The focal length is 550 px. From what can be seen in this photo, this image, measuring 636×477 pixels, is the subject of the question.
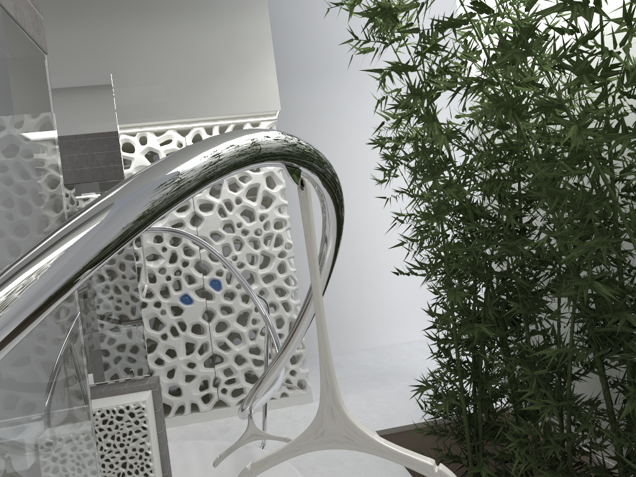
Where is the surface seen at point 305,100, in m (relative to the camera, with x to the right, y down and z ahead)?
(-0.18, -2.10, 8.37)

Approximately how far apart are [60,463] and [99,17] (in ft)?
16.0

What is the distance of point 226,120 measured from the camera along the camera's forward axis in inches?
231

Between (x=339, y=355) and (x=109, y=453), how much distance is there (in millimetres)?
5266

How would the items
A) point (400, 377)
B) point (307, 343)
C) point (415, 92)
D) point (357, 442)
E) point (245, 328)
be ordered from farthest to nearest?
1. point (307, 343)
2. point (400, 377)
3. point (245, 328)
4. point (415, 92)
5. point (357, 442)

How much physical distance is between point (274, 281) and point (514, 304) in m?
3.30

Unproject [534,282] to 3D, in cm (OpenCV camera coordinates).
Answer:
(134, 27, 342)

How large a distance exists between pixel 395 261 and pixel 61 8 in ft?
18.2

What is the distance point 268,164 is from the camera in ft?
2.80

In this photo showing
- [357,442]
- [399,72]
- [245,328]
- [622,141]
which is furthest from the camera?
[245,328]

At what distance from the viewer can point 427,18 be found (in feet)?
28.6

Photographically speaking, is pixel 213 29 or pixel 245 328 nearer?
pixel 213 29

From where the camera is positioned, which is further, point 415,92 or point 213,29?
point 213,29

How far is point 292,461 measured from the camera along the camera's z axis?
448cm

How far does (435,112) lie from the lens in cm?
288

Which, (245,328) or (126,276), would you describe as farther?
(245,328)

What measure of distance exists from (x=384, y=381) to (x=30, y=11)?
5.52 m

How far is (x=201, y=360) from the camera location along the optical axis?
19.2 ft

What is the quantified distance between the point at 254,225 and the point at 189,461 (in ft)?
8.23

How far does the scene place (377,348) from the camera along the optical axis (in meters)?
8.37

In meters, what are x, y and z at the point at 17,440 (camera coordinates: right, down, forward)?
(-0.72, 0.48, 1.32)

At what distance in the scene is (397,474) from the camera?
13.1ft

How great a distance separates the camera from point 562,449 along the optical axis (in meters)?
2.85
